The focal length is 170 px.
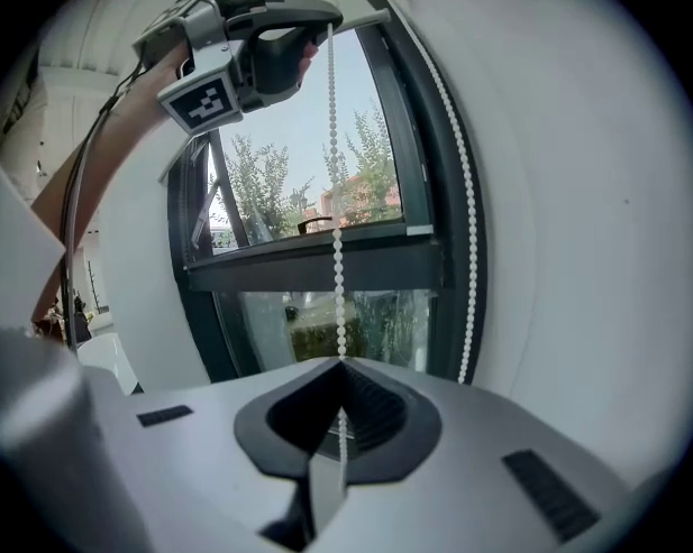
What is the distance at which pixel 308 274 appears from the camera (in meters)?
0.280

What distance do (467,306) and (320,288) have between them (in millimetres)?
210

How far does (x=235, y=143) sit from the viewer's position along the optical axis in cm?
47.4

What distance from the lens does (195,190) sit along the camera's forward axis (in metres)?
0.454

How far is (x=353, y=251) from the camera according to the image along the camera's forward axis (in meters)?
0.245

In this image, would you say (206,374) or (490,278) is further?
(206,374)

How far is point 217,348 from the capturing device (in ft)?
1.744

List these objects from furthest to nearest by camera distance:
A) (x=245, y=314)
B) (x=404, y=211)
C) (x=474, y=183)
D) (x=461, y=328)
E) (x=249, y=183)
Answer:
(x=245, y=314) > (x=249, y=183) > (x=404, y=211) > (x=461, y=328) > (x=474, y=183)

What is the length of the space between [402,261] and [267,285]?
255 mm

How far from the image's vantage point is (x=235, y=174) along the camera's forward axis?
1.726ft

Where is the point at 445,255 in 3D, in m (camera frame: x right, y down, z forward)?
(0.122, -0.026, 0.192)

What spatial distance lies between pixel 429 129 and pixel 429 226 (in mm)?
116

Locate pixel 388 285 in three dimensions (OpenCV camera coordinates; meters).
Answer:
(0.059, 0.013, 0.239)

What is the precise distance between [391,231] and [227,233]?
2.286 ft

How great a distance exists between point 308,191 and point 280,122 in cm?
25.4

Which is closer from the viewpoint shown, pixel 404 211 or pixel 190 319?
pixel 404 211

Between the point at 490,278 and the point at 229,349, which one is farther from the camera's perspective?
the point at 229,349

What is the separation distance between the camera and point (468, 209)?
13.9 cm

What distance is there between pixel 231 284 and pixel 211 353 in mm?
378

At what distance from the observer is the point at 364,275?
9.74 inches

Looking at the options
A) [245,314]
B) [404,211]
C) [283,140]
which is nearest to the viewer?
[404,211]

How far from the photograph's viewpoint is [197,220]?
472mm

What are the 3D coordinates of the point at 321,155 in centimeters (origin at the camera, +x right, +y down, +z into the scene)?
(-6.8, -34.2, 41.4)
